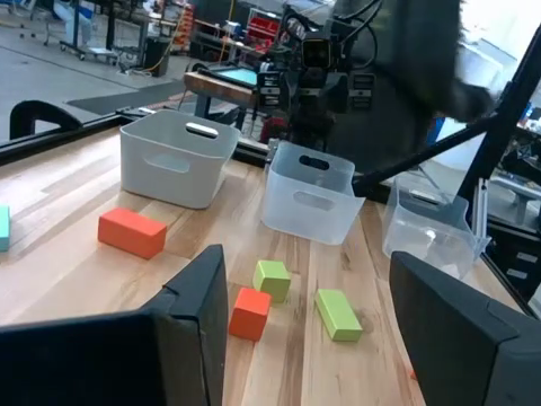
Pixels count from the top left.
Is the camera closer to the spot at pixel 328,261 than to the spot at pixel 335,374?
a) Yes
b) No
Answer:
b
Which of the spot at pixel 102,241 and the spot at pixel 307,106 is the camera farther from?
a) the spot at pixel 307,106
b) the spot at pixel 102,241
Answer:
a
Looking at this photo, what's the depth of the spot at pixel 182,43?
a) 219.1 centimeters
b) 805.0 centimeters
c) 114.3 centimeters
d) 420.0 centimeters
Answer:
d
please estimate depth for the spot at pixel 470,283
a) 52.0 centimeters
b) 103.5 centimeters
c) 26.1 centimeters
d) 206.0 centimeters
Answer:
a
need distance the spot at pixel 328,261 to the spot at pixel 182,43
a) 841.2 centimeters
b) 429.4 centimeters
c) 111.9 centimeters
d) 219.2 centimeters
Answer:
b
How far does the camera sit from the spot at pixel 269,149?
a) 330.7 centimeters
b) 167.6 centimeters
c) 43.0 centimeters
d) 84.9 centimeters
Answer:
d
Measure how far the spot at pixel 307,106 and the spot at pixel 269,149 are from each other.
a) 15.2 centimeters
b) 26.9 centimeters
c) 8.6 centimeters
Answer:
b
